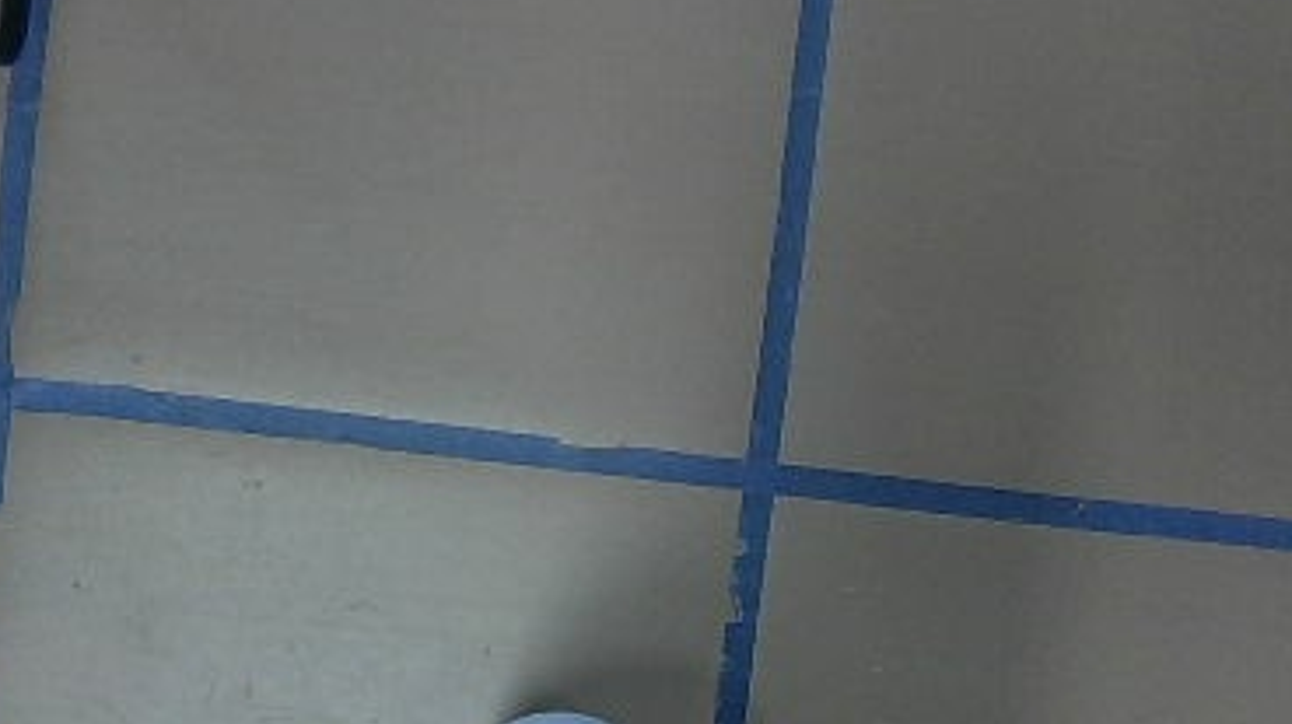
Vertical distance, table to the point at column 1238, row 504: 0 cm
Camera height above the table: 51 cm
